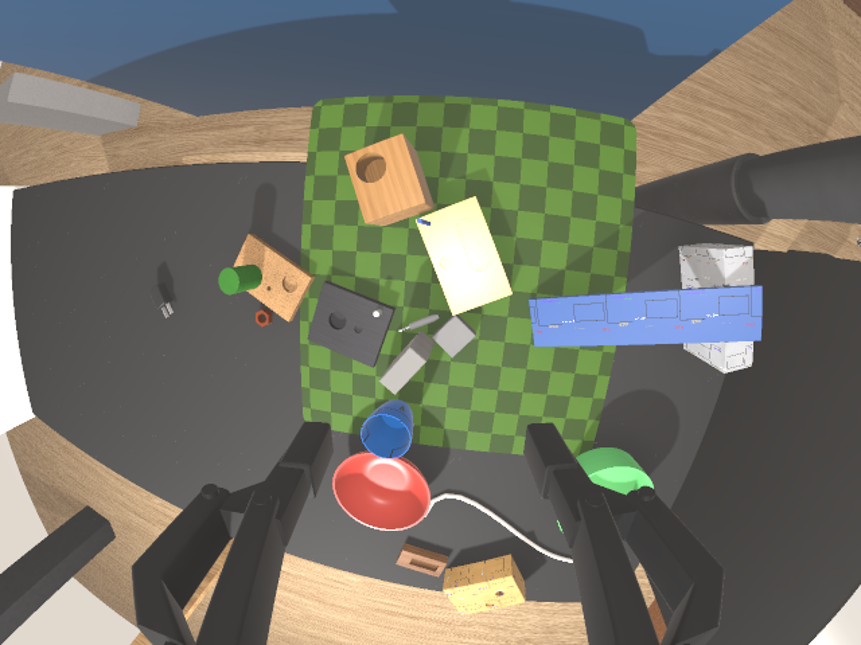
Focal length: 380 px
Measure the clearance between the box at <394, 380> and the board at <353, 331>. approx. 1.8 cm
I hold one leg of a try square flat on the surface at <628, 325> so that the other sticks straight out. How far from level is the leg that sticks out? approx. 64°
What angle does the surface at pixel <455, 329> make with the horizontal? approx. 1°
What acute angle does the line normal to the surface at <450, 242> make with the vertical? approx. 0°
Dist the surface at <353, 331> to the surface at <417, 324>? approx. 7.5 cm
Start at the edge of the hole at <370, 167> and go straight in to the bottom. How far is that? approx. 3.1 cm
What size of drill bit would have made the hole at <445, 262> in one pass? approx. 1.3 cm
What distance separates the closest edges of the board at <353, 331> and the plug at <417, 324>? approx. 1.2 cm
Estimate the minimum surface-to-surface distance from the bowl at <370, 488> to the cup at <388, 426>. approx. 1.1 cm
